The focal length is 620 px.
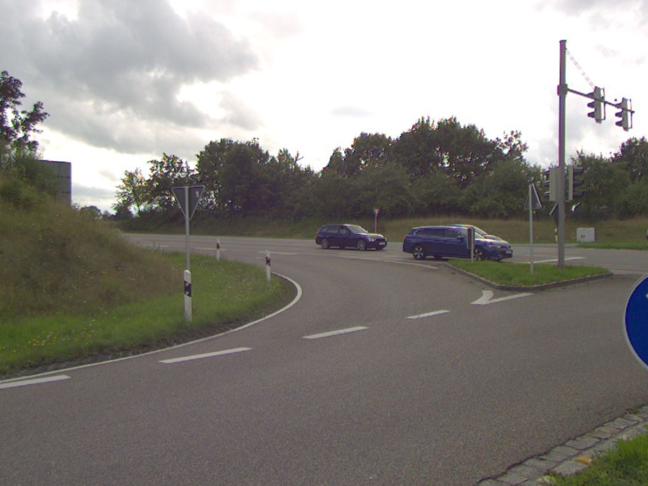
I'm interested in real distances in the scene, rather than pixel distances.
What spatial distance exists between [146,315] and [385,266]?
1296 cm

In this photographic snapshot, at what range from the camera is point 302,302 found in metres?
14.4

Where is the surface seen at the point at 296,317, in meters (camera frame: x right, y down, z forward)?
(-0.56, 1.41, 12.23)

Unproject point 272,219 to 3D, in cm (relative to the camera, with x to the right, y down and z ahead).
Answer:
(-579, -252, 6896)

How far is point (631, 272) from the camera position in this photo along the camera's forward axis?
3.68 m

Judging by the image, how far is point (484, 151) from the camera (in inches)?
3031

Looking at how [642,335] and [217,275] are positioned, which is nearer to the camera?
[642,335]

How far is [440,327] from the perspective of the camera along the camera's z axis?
10.8 meters

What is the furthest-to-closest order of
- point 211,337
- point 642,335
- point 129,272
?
point 129,272
point 211,337
point 642,335

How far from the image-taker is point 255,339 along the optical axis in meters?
9.68

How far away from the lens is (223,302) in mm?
12953

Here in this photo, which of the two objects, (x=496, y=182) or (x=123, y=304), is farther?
(x=496, y=182)

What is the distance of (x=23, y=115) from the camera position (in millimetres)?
31545

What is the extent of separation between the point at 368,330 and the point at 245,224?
6041 centimetres

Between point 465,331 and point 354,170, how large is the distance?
67.7 metres

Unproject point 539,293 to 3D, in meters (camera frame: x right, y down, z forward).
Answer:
(5.13, 1.17, 15.46)

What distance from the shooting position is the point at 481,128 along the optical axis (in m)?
82.0

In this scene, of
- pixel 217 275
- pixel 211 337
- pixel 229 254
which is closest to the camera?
pixel 211 337

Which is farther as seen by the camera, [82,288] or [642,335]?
[82,288]

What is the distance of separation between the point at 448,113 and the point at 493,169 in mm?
16031

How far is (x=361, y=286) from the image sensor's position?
57.4ft

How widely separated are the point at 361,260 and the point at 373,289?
894cm

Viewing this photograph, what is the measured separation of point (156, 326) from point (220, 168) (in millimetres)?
62453
